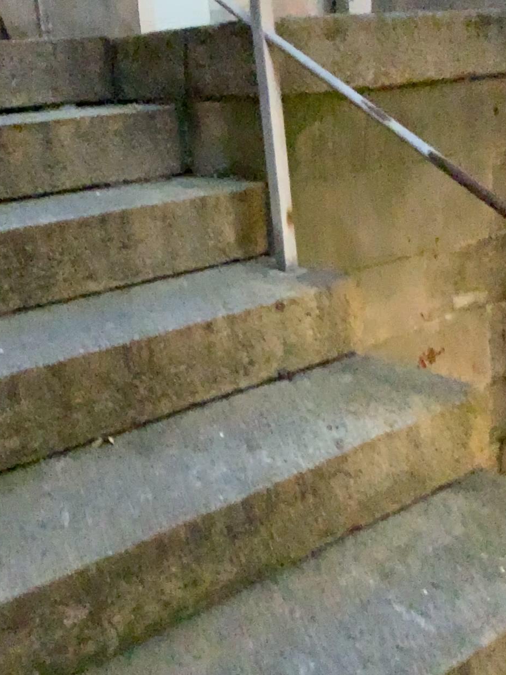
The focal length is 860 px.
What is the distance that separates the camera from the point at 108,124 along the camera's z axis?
2043 millimetres

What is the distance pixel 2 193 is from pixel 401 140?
2.85ft

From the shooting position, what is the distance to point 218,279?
187 cm

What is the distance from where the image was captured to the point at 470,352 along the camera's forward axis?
2556mm

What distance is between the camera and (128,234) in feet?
5.84

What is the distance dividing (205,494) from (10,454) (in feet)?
1.08

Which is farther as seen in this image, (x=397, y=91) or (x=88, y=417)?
(x=397, y=91)

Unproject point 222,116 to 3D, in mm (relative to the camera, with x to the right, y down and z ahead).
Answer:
(-74, -530, 2079)

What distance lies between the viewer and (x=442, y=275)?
241 cm

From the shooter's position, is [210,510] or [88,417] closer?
[210,510]

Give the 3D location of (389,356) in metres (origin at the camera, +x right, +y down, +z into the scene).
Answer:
(0.36, 0.05, 2.33)

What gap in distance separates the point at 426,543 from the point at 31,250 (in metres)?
0.90

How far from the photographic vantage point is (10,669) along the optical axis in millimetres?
1074

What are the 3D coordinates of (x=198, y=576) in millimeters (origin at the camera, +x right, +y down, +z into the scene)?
(-80, 346, 1236)

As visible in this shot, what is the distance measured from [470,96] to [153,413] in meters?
1.36

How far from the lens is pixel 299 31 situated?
6.66 feet

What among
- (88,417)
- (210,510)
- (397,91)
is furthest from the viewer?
(397,91)

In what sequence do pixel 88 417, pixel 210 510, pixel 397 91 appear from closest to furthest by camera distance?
pixel 210 510 → pixel 88 417 → pixel 397 91

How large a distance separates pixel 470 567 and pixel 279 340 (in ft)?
1.84

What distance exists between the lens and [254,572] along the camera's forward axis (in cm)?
132

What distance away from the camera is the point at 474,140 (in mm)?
2386

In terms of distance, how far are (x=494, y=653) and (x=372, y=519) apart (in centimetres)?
33

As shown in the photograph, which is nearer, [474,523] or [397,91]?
[474,523]
